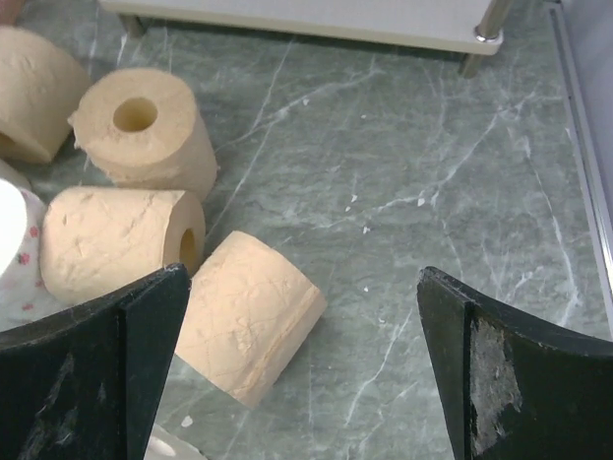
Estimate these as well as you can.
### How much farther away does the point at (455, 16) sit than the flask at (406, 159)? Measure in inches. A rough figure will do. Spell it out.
Not visible

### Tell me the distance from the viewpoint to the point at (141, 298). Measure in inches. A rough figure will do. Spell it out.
Four inches

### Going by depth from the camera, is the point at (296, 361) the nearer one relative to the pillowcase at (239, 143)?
No pillowcase in view

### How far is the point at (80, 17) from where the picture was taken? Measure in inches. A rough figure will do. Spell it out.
Twenty-two inches

